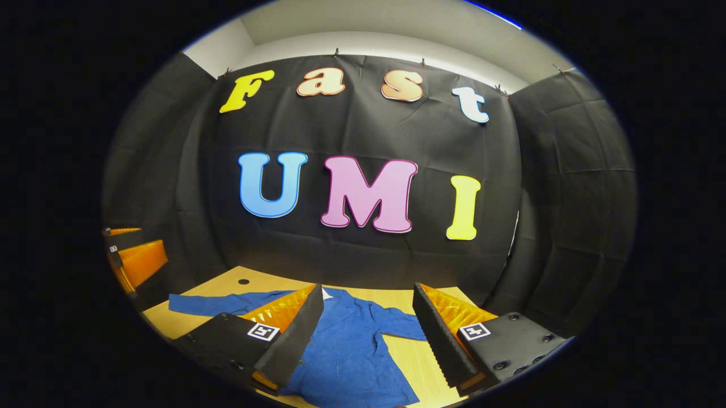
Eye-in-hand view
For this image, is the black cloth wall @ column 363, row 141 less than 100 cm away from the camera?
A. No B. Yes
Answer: B.
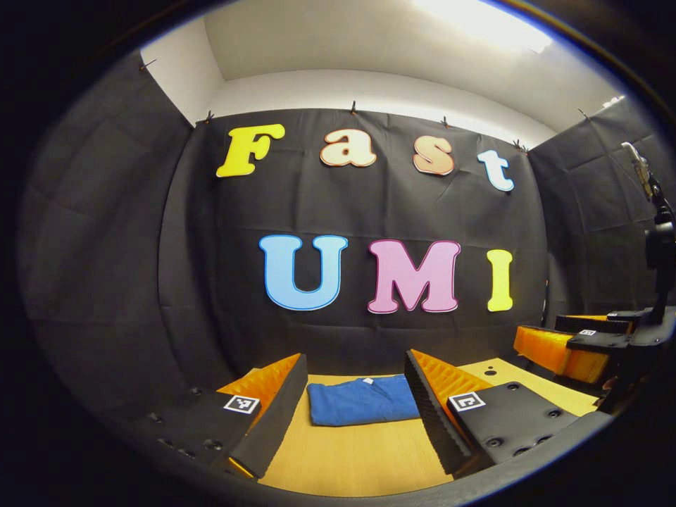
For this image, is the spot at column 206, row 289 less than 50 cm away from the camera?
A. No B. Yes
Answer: A.
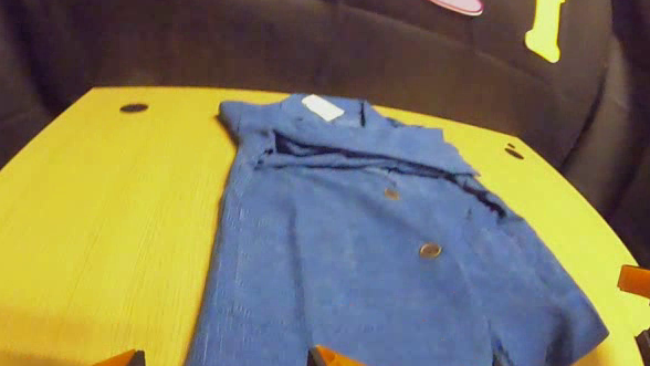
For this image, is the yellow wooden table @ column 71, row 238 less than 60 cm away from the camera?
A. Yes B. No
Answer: A.
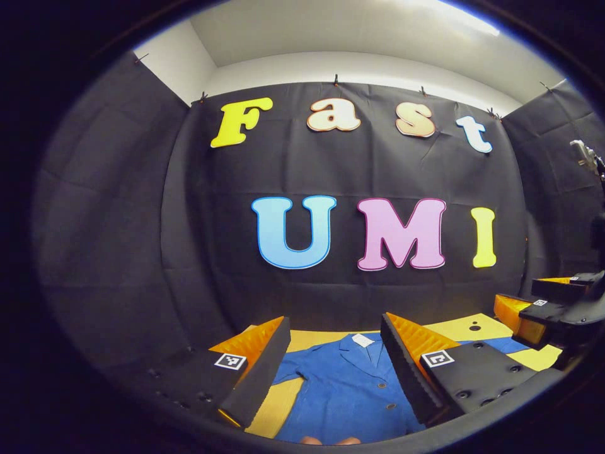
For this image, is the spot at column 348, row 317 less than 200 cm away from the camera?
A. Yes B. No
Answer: A.
